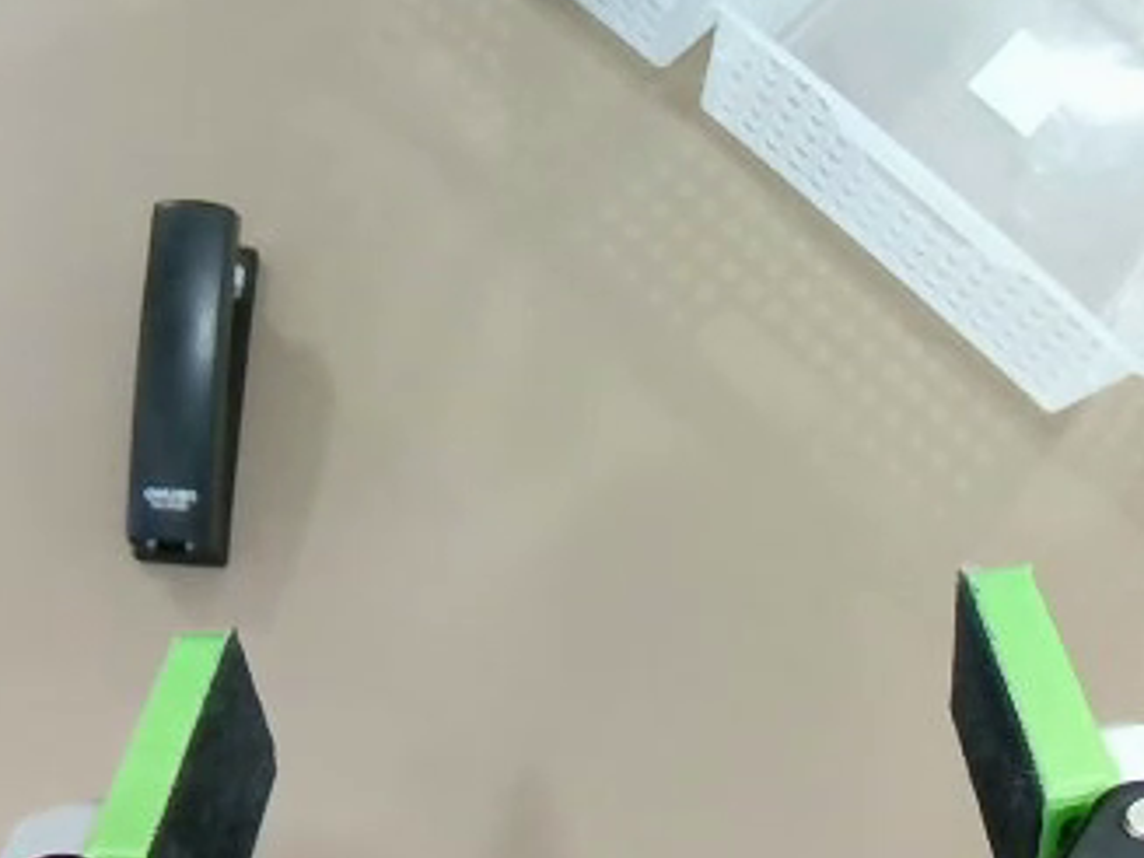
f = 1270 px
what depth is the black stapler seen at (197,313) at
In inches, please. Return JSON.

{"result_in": 15.8}

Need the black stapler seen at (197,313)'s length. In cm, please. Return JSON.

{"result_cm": 11.8}

